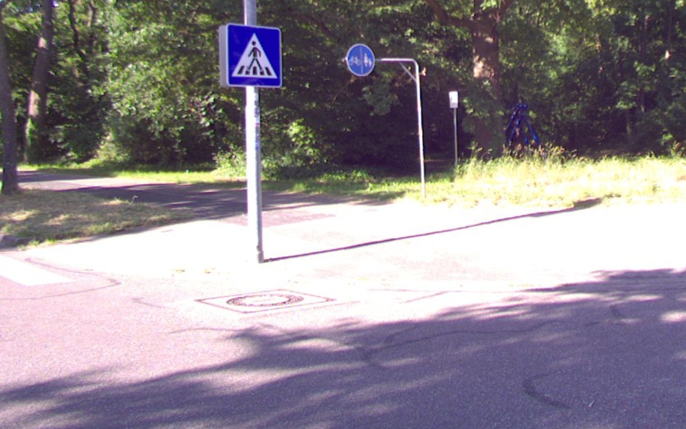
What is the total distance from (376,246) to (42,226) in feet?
21.4

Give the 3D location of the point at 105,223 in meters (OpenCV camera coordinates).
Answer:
(-4.00, 0.11, 13.38)

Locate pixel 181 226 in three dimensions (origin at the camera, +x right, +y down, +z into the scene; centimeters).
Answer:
(-271, 17, 1319)

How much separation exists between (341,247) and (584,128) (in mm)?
40622

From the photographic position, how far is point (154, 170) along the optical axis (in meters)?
29.8

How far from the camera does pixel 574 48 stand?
1614 inches

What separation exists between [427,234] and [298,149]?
12536 mm

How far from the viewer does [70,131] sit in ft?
125

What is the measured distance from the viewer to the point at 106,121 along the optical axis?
1407 inches

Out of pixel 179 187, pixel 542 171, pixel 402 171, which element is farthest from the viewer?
pixel 402 171

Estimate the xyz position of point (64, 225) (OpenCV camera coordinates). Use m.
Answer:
(-4.69, 0.13, 13.49)

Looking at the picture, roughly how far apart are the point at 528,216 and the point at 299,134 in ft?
45.7

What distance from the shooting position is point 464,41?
2414cm

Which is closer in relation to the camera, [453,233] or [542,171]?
[453,233]

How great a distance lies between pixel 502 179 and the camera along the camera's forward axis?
18361 millimetres

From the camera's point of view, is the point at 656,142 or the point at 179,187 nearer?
the point at 179,187

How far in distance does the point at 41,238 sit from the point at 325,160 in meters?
11.8

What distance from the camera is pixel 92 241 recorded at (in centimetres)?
1226

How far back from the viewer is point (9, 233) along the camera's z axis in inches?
512

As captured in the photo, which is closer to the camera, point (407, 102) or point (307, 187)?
point (307, 187)

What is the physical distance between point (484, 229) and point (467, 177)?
789 cm

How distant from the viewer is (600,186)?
1600cm

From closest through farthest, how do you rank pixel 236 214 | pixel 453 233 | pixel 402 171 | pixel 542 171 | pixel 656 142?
pixel 453 233 → pixel 236 214 → pixel 542 171 → pixel 402 171 → pixel 656 142
